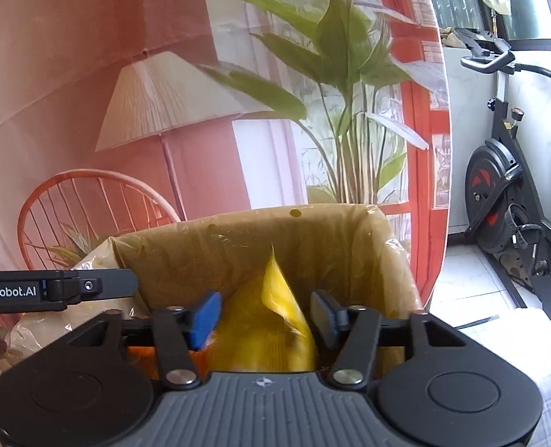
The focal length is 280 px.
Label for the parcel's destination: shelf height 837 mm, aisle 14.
> What's the straight distance from the box at pixel 251,220 over to the printed backdrop at pixel 152,98 in centimeters?
25.0
> For the log: distance between the point at 48,149 and the exercise bike at pixel 502,186 in centimeters?
132.1
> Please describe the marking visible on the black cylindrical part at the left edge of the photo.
Small white lettering
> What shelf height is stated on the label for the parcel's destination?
837 mm
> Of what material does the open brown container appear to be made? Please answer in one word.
Cardboard
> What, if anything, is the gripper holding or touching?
The gripper's fingers are on either side of a yellow item, but it is unclear whether they are touching it.
